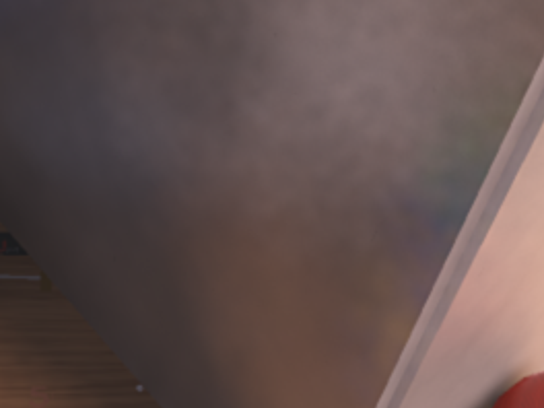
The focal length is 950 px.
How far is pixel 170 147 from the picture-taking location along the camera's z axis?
31.6 cm

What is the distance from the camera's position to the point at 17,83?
381 mm

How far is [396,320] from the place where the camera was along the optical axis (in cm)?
26.3

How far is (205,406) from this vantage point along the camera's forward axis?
0.36m

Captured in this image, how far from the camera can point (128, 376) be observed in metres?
0.39

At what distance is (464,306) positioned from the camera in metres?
0.27

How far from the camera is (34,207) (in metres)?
0.41

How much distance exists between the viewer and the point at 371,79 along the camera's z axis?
0.783 ft
